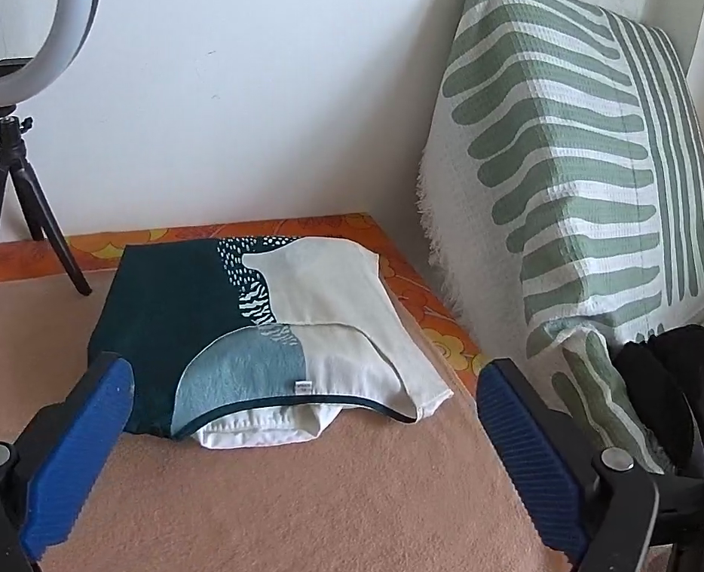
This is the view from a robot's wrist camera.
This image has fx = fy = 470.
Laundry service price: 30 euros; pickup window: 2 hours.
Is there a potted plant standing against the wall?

No, there is no potted plant against the wall.

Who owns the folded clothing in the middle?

Can't tell from the photo.

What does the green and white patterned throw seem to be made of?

It seems to be made of woven fabric with a fringed edge.

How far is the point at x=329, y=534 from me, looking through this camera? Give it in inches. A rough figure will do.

13 inches.

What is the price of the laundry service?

The laundry service costs 30 euros.

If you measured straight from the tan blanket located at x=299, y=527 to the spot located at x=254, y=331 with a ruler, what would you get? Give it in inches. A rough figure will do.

7 inches.

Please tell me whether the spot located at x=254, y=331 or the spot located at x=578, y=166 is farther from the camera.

The spot located at x=578, y=166.

